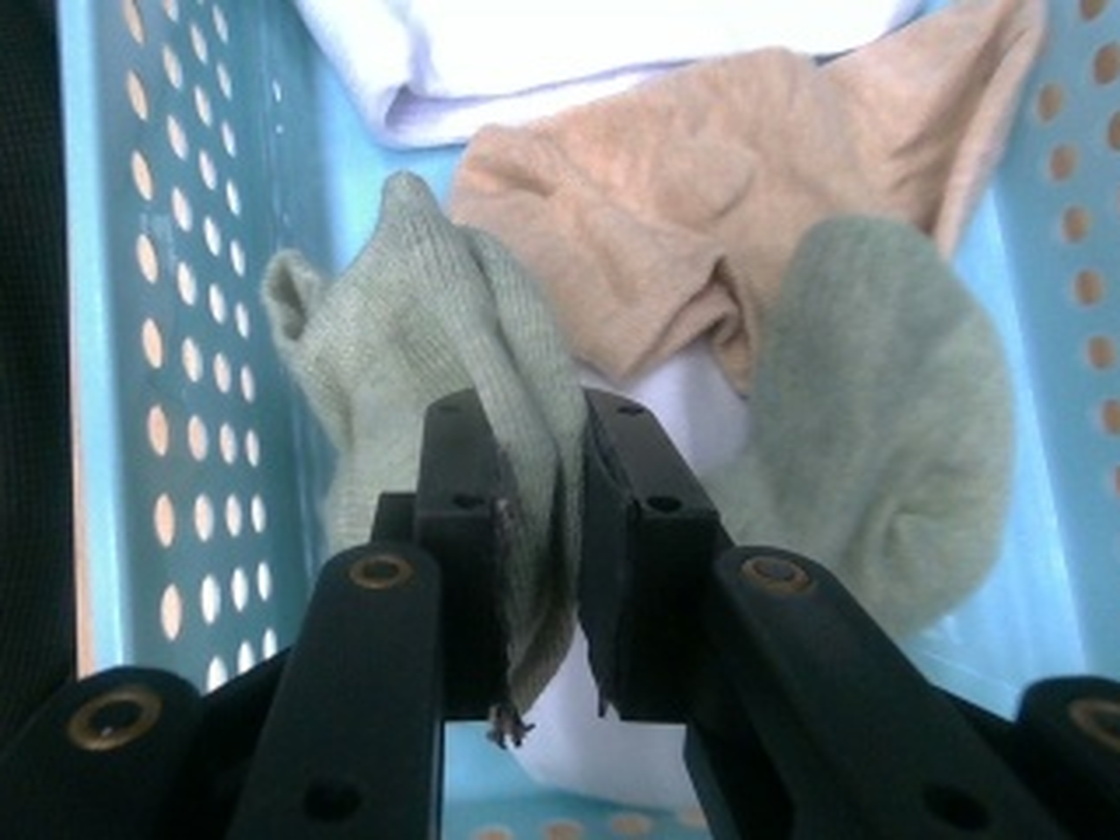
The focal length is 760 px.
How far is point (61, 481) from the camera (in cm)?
22.0
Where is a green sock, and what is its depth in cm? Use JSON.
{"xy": [869, 481], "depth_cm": 13.6}
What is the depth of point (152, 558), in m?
0.12
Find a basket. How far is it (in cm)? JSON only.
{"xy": [229, 166], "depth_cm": 17.8}
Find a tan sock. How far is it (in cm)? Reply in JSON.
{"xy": [652, 197], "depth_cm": 18.4}
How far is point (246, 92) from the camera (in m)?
0.20
